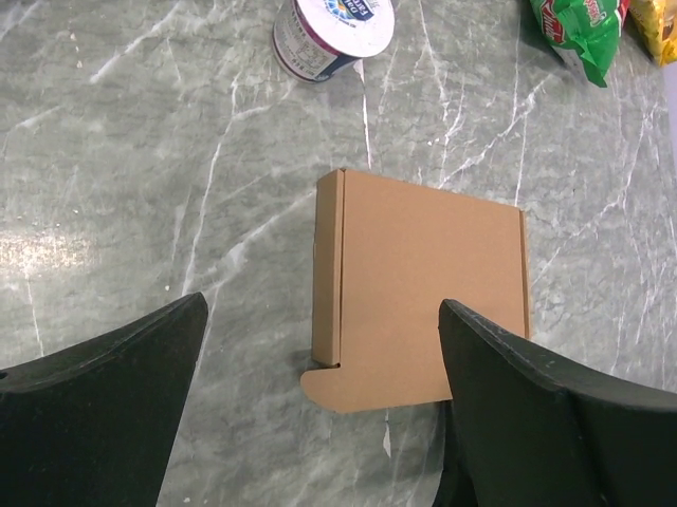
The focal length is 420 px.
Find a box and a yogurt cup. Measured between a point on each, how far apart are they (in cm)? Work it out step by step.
Box: pixel (400, 247), depth ≈ 30.0 cm
Yogurt cup: pixel (321, 36), depth ≈ 24.4 cm
Gap in the image plane ≈ 13.6 cm
Depth gap = 30.0 − 24.4 = 5.6 cm
Distance = √(gap in the image plane² + depth gap²) = √(13.6² + 5.6²) = 14.7 cm
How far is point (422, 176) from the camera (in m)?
0.36
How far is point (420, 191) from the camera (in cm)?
31.5
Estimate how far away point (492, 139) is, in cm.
41.7
